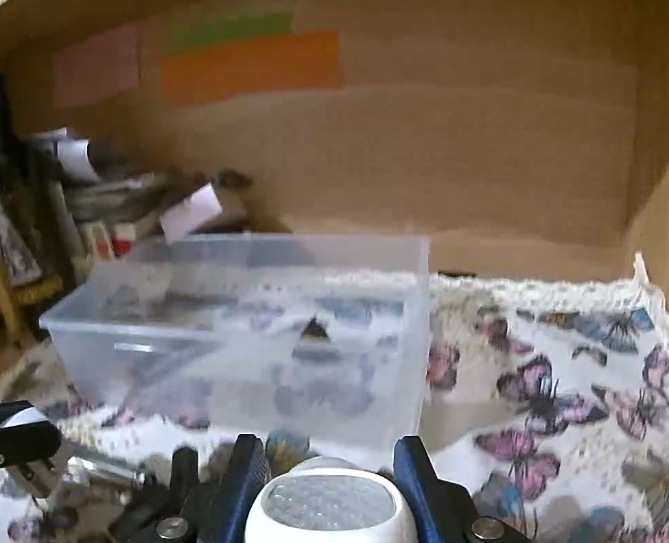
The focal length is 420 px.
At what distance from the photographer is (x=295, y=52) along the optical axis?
40.4cm

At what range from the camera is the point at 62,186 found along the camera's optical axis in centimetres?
36.4

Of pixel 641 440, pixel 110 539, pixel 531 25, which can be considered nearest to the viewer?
pixel 110 539

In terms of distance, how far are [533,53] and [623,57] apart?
103mm

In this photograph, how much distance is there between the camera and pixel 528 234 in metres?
0.432

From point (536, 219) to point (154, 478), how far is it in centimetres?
42.8

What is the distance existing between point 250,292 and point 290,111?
198 millimetres

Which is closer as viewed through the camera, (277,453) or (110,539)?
(110,539)

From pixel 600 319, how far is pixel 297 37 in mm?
403

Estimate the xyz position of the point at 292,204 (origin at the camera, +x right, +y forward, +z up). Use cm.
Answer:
(-4.6, 47.4, 7.6)

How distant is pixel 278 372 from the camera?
0.714ft

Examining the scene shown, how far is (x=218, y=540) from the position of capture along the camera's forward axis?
0.214 ft

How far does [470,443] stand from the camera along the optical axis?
227mm

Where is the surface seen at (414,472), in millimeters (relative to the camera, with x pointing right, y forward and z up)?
(19, 91, -47)

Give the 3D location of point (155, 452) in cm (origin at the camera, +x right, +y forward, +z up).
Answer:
(-11.2, 22.8, -10.9)

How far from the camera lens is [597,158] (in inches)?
14.93

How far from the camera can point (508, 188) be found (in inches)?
16.47

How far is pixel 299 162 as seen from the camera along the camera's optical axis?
45.4cm

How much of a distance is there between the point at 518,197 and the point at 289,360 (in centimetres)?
32.8

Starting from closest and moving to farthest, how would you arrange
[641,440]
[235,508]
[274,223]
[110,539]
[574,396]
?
[235,508], [110,539], [641,440], [574,396], [274,223]

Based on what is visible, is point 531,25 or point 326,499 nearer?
point 326,499

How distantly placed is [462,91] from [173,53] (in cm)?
31.6

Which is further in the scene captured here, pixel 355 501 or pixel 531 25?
pixel 531 25
